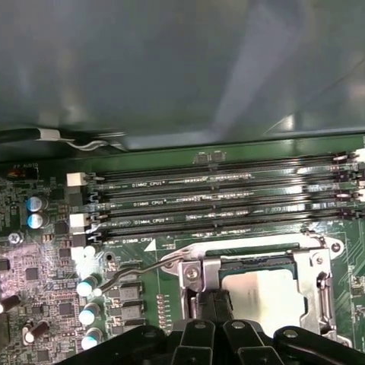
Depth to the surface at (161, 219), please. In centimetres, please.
The surface at (161, 219) sits about 16.7 centimeters away.
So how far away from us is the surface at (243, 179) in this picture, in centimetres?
Looks like 16.6 centimeters.
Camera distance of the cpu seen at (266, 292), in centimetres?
That's 15.8 centimeters.
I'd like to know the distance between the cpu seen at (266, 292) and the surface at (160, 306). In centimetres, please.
About 5.9 centimeters, straight-line.
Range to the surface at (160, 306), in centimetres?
That's 16.7 centimeters.
